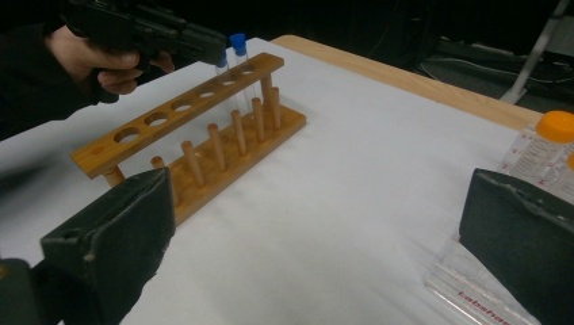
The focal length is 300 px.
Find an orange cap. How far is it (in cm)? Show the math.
Pixel: (555, 126)
Endpoints: (555, 111), (555, 141)
Size in pixels = 141 - 111 = 30 px
Real size: about 2.0 cm
Depth = focal length * real size / size in pixels = 300 * 2.0 / 30 = 20.0 cm
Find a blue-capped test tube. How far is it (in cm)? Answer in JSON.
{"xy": [237, 37], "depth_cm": 31.5}
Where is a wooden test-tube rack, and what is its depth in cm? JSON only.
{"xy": [214, 161], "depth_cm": 33.2}
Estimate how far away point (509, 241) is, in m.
0.071
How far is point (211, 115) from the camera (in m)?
0.425
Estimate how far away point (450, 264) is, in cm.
20.5
